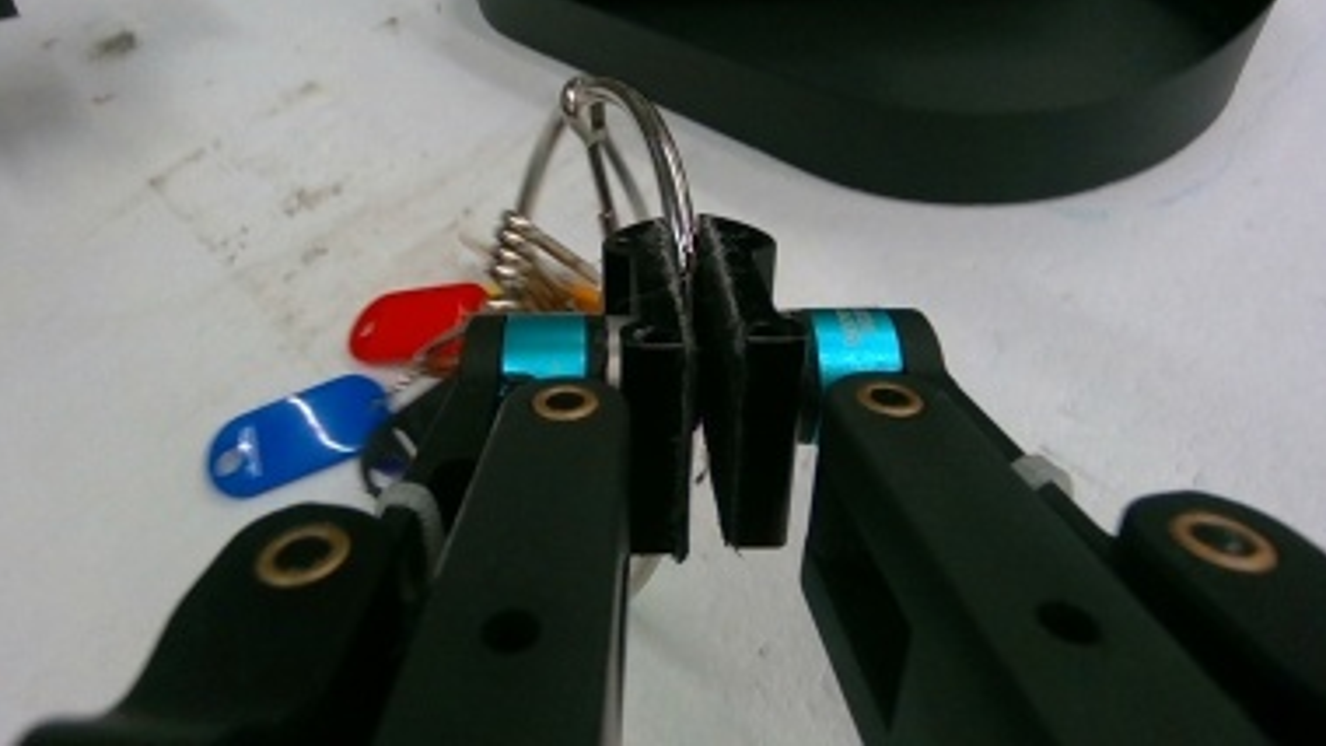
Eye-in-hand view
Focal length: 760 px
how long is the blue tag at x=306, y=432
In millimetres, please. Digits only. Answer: 48
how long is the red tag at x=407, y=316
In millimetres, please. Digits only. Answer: 33
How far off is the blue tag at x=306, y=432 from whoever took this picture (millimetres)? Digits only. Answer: 190
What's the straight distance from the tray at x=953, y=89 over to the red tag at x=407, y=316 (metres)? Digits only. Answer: 0.176
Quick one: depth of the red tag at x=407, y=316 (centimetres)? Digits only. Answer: 20.5
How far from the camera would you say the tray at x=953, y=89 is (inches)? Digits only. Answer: 9.1
